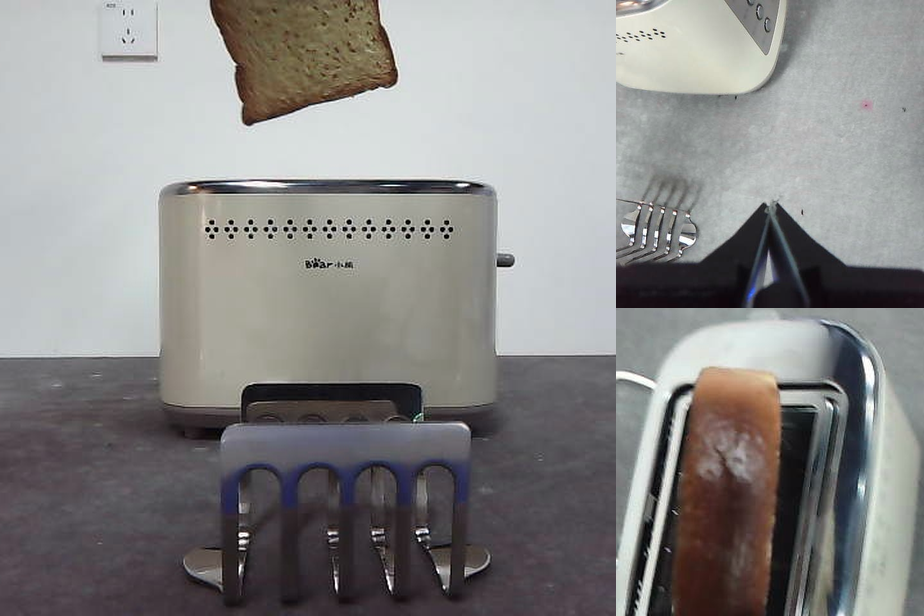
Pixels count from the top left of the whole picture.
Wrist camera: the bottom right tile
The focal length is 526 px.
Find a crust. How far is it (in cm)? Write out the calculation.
Location: (725, 518)
Edges: (671, 573), (769, 581)
Span in pixels = sqrt((769 - 671)**2 + (581 - 573)**2) = 98 px
Real span ~ 1.7 cm
Depth = focal length * real span / span in pixels = 526 * 1.7 / 98 = 9.1 cm
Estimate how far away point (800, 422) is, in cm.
30.6
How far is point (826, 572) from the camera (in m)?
0.280
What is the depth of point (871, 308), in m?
0.491
